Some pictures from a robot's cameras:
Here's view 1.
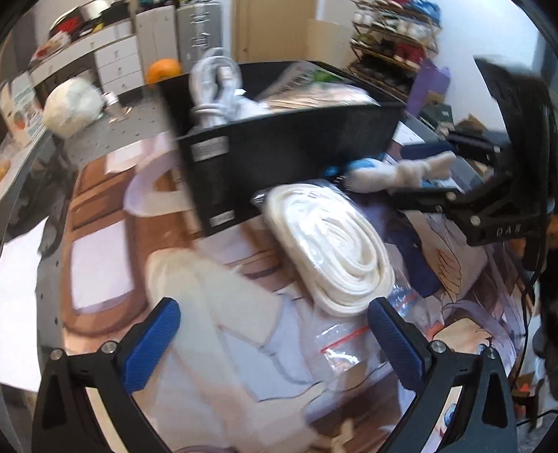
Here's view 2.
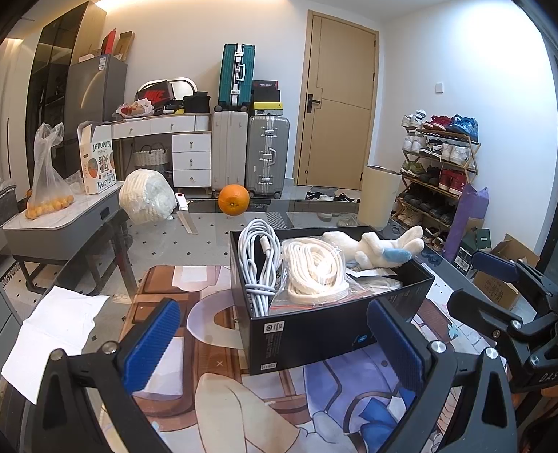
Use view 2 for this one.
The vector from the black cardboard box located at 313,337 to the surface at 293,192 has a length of 2191 mm.
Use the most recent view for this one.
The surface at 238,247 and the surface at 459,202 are 1507 mm apart.
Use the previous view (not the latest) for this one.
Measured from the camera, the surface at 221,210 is 128 mm away.
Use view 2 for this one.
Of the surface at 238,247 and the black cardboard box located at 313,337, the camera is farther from the surface at 238,247.
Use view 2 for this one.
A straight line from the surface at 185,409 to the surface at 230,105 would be 1946 mm long.
